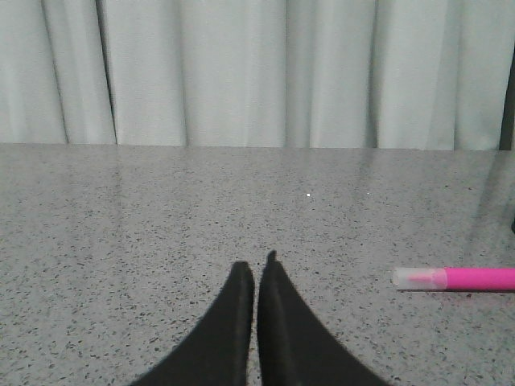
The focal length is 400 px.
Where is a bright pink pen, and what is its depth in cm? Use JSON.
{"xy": [476, 279], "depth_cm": 28.6}
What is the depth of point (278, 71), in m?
0.591
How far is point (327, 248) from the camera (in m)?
0.340
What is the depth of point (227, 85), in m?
0.611
